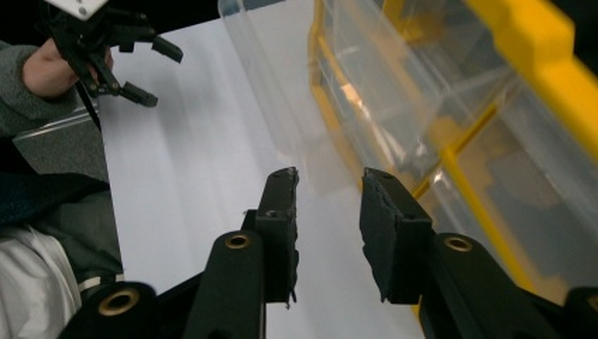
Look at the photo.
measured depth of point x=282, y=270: 2.9 inches
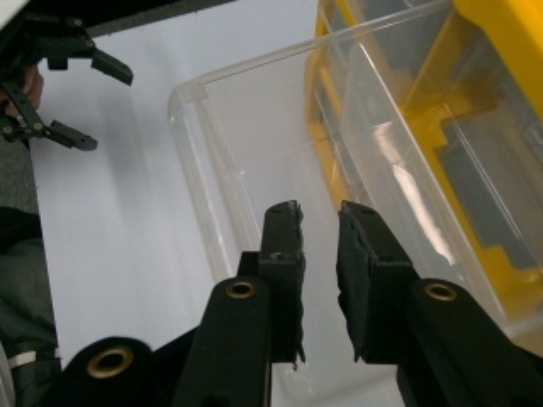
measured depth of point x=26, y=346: 18.0 inches
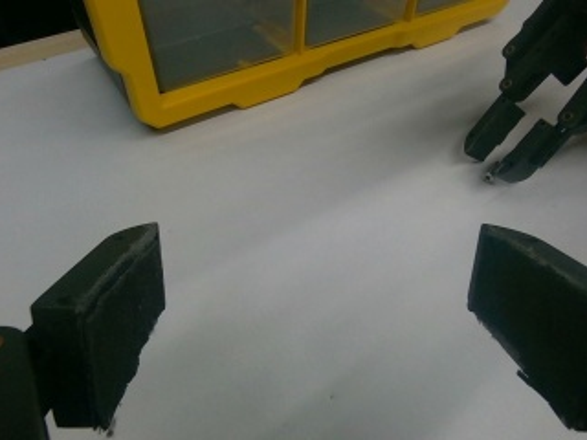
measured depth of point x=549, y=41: 9.6 inches
